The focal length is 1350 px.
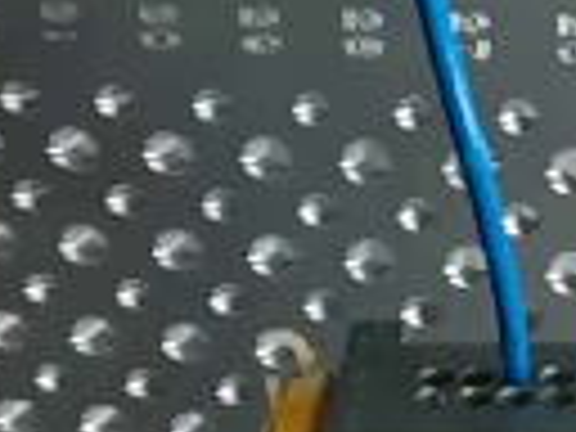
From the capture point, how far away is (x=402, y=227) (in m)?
0.26

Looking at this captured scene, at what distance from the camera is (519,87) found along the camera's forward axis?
0.24 metres

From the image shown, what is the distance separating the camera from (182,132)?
0.27 metres

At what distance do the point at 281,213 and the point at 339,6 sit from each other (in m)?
0.04

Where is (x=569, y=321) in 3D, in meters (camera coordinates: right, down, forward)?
(0.053, 0.020, 0.253)

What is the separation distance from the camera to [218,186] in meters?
0.27

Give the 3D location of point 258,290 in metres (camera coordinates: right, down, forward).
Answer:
(-0.006, 0.015, 0.274)

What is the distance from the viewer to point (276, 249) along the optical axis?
273mm

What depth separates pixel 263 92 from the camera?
26.1 centimetres

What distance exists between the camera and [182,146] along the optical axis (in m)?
0.27

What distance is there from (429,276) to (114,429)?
8.2 cm

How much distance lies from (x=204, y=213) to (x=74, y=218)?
28 mm

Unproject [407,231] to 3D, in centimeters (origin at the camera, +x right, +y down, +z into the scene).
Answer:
(2.3, 0.3, 25.9)

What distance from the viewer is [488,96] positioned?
24.6 cm

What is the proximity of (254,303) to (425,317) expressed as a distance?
0.114 feet

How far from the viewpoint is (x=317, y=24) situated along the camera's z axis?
0.25 meters
